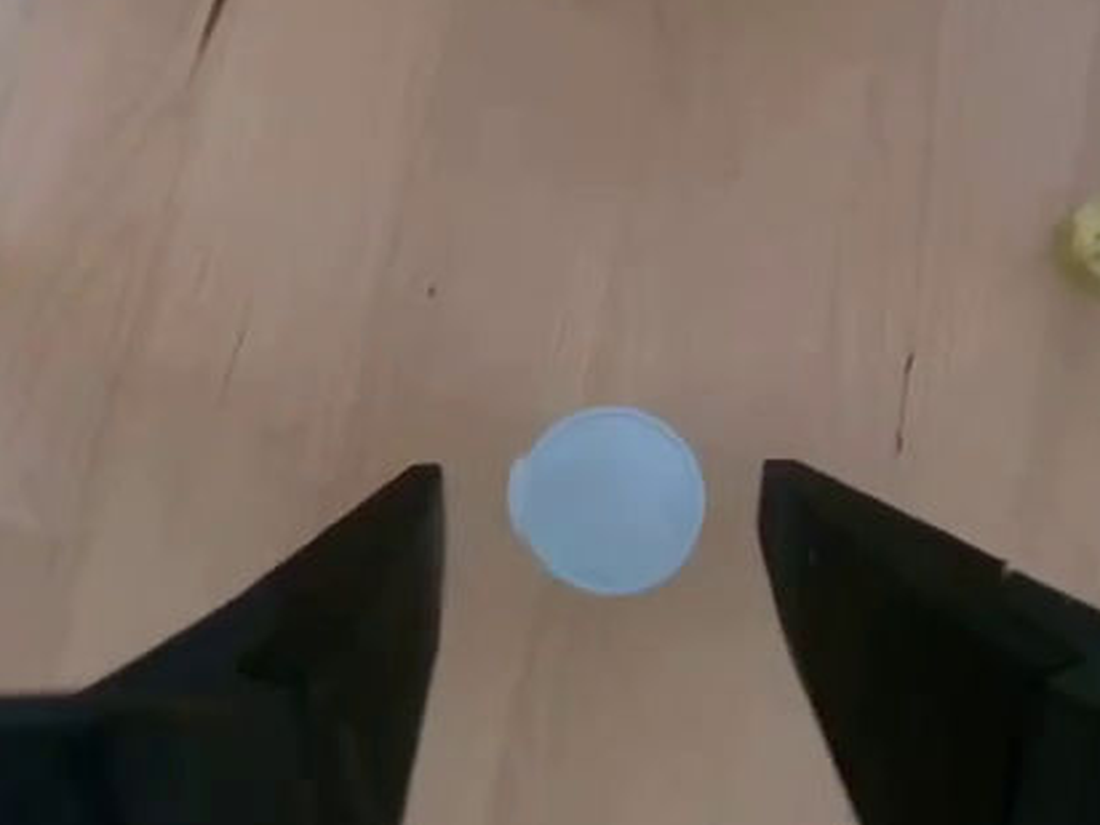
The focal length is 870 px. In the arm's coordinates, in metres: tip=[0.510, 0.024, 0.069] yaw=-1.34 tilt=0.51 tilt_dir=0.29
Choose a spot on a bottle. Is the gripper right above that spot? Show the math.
Bottle: pixel (604, 497)
Where the gripper would land: (618, 511)
Error right in the picture ≈ -0.002 m
Error up in the picture ≈ 0.001 m
Picture right, in the arm's axes = (cos(yaw), sin(yaw)) = (cos(-1.34), sin(-1.34)) = (0.229, -0.973)
Picture up, in the arm's axes = (-sin(yaw), cos(yaw)) = (0.973, 0.229)
Move = error right × picture right + error up × picture up = -0.002 × (0.229, -0.973) + 0.001 × (0.973, 0.229) = (0.001, 0.002) m
Goal = tip + move = (0.510, 0.024) + (0.001, 0.002) = (0.511, 0.026) m
Distance to move = √(0.001² + 0.002²) = 0.002 m
Lined up (within 0.02 m)? 0.002 < 0.02, so yes
